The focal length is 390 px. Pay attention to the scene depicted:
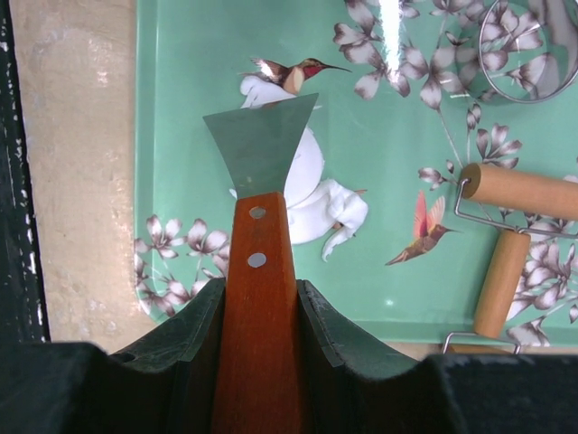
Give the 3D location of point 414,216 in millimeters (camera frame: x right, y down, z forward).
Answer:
(106, 0, 337)

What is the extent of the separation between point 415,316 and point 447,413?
345mm

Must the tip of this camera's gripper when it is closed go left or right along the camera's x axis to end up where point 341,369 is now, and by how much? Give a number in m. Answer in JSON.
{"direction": "right", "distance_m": 0.019}

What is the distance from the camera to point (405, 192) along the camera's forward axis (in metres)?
0.332

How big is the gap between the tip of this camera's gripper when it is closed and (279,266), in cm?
2.0

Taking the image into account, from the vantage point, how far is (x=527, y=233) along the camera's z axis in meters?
0.349

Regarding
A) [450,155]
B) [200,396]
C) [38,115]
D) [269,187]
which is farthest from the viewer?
[450,155]

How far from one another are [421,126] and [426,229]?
0.283 feet

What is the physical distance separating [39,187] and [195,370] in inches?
11.79

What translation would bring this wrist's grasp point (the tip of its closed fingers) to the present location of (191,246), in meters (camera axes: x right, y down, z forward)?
(-0.072, -0.004, 0.174)

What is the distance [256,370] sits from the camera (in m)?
0.099

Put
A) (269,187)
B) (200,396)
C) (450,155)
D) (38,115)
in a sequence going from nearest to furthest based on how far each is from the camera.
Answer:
(200,396), (269,187), (38,115), (450,155)

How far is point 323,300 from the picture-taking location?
0.392 ft

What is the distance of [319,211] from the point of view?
1.028 feet

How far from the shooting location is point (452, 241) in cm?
34.5

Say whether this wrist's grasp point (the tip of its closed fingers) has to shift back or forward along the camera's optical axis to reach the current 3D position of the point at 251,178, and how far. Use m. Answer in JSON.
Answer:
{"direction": "forward", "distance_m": 0.045}

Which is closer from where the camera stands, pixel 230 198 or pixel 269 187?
pixel 269 187

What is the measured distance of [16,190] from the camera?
0.296 m

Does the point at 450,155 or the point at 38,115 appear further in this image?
the point at 450,155

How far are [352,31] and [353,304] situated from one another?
0.730 ft

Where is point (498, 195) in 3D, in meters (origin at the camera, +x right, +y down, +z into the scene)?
(0.162, -0.016, 0.313)

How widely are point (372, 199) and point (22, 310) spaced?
12.13 inches

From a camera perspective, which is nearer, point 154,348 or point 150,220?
point 154,348

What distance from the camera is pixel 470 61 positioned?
318 millimetres

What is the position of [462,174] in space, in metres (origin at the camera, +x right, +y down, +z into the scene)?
(0.143, -0.035, 0.331)

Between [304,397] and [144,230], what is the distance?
9.76 inches

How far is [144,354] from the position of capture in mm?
74
